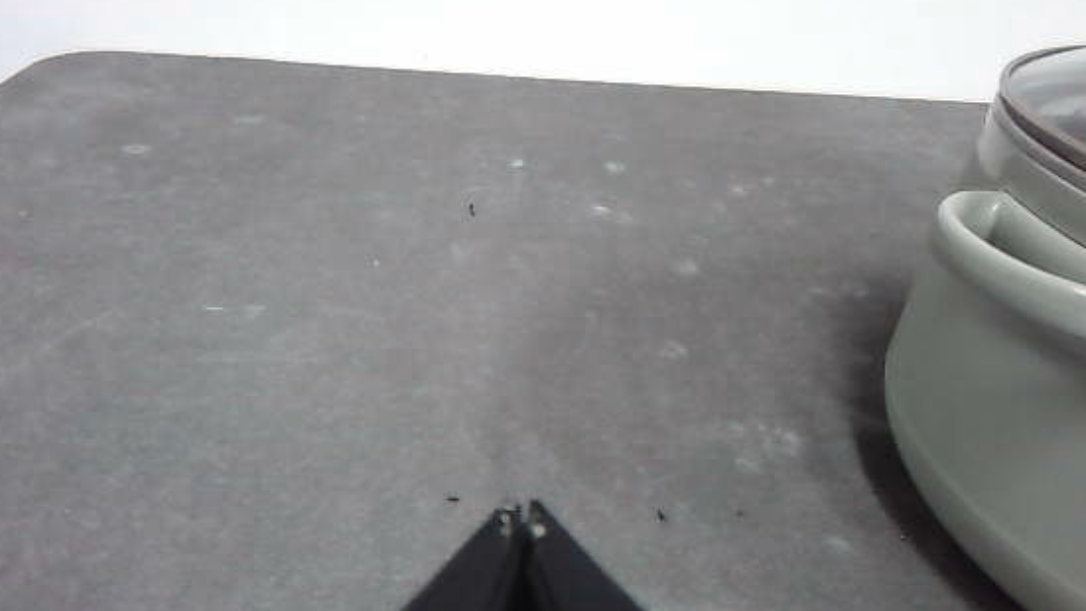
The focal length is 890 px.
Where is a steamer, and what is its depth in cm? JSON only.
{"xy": [1029, 408], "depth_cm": 24.2}
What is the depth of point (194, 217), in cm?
47.5
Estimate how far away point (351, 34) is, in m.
0.723
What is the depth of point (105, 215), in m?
0.470
